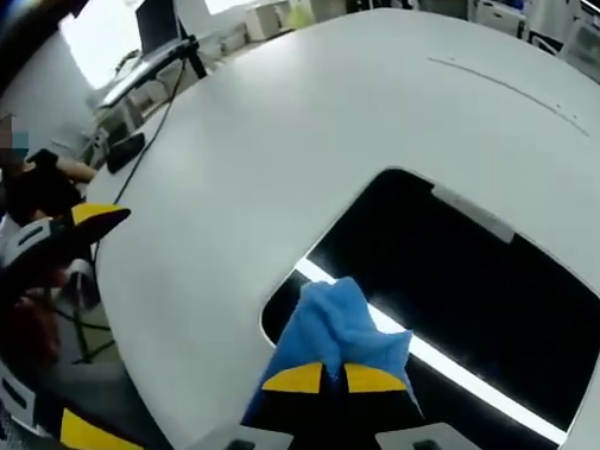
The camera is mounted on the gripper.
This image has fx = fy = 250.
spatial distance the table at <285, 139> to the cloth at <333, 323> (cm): 20.3
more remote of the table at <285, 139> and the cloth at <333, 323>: table
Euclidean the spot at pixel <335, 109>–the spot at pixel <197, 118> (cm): 23.8
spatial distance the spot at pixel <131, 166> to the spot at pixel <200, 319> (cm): 34.8
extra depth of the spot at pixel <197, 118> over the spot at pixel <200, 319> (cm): 19.9
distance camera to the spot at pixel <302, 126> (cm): 26.5
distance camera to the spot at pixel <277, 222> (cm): 19.9
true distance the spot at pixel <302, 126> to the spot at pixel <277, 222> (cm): 12.8
